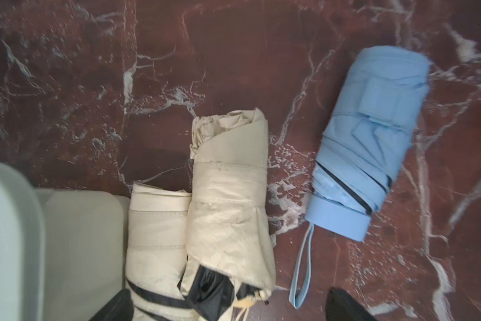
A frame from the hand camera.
Question: If you spun the picture half a turn, which of the blue umbrella at (366,140) or the plain umbrella at (227,202) would sit lower in the frame?
Answer: the blue umbrella

Question: As seen from the camera, a string stretched from the blue umbrella at (366,140) to the gripper would run in which direction, right or left?
Answer: left

Question: Suppose someone at the camera is told the blue umbrella at (366,140) is rightward of the striped umbrella at (156,263). Were they told the truth?
Answer: yes

